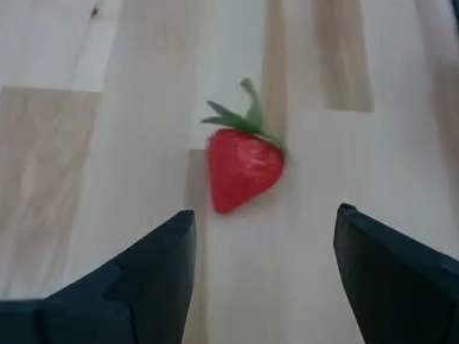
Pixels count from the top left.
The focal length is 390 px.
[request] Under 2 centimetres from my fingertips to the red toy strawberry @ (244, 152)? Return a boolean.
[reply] False
